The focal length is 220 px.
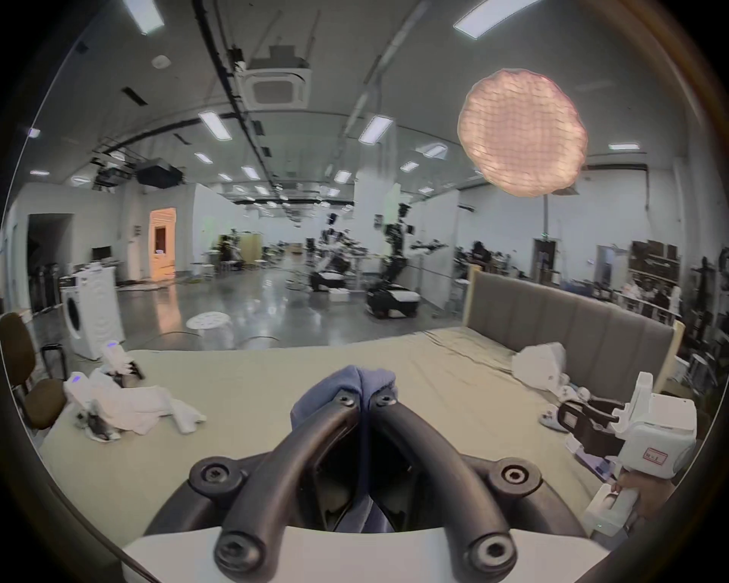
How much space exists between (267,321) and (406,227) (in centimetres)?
208.7

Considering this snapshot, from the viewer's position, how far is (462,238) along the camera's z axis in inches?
333.58

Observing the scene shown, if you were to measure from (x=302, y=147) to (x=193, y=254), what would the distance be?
4.816 meters

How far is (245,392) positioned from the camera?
592 millimetres

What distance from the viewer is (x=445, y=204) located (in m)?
2.782

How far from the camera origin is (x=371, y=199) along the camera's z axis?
569.3 cm

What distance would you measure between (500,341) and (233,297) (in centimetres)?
405.7

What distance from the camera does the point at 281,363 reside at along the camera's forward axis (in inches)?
31.22

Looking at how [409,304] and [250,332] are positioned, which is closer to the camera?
[250,332]

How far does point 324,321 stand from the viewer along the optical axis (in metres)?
2.632

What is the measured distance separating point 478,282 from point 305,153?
7.446 metres

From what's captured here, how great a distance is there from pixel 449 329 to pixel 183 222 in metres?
7.243

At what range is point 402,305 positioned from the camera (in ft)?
8.845

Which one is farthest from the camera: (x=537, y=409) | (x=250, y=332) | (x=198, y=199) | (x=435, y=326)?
(x=198, y=199)

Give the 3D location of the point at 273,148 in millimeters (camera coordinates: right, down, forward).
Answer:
(-3083, -4859, 5811)

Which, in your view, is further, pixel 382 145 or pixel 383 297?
pixel 382 145

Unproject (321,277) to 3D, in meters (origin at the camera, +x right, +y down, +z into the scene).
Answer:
(-0.813, -0.274, 3.947)

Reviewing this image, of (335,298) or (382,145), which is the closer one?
(335,298)

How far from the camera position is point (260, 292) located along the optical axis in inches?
154.31

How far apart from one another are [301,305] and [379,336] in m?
1.555

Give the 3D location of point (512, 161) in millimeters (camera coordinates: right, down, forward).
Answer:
(897, -791, 940)

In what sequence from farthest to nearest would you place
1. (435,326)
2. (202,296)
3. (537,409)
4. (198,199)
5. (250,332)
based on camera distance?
(198,199), (202,296), (435,326), (250,332), (537,409)

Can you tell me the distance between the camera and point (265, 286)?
14.194ft
